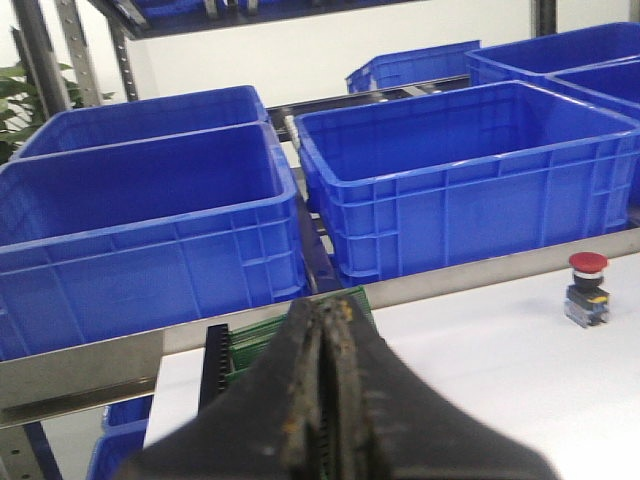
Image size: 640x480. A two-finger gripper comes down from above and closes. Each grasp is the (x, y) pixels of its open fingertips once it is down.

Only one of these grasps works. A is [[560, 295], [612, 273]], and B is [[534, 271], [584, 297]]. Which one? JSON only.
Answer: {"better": "A", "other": "slips"}

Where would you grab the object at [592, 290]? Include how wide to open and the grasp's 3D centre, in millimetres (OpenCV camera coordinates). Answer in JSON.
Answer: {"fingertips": [[557, 281], [618, 287]], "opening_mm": 58, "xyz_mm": [293, 74, 544]}

